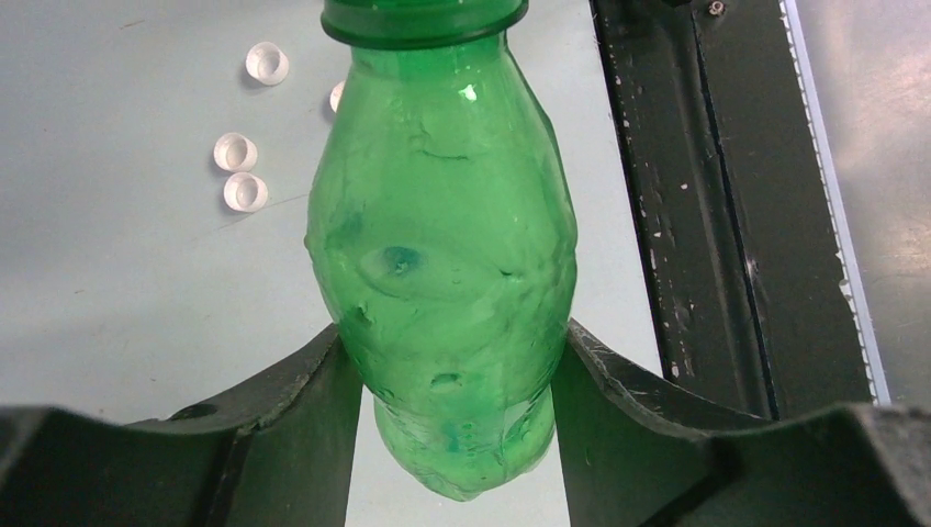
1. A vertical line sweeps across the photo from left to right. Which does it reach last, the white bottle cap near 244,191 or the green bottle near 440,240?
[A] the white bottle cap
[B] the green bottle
[B]
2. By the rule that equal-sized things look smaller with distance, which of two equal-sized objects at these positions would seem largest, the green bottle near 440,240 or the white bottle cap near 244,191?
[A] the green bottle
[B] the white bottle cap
[A]
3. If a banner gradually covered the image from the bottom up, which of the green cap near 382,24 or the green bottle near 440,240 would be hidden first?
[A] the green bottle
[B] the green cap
[A]
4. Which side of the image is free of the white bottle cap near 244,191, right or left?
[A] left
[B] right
[B]
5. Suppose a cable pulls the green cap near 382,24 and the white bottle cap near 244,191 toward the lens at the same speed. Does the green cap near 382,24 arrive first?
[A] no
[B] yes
[B]
